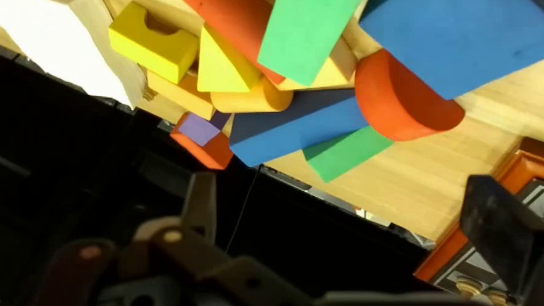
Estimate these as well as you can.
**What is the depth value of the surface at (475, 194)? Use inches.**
I'd say 6.1 inches.

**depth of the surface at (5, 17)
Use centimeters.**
Around 50.1 centimeters.

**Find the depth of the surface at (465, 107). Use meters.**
0.338 meters or so.

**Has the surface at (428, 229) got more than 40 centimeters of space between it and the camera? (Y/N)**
Y

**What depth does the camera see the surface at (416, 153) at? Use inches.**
It's roughly 16.5 inches from the lens.

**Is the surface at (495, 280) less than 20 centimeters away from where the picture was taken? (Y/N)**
N

